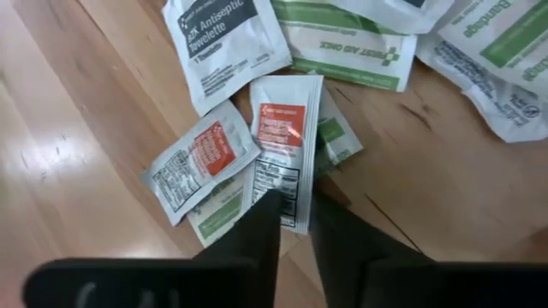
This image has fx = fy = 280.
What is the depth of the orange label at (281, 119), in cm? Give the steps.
True size ≈ 1.5 cm
Endpoints: (278, 143), (283, 104)
Apparent size = sqrt((283 - 278)^2 + (143 - 104)^2) = 39 px
Depth = focal length * true size / apparent size = 280 * 1.5 / 39 = 10.8 cm
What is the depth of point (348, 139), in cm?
9.9
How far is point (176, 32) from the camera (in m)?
0.125
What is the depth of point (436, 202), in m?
0.091
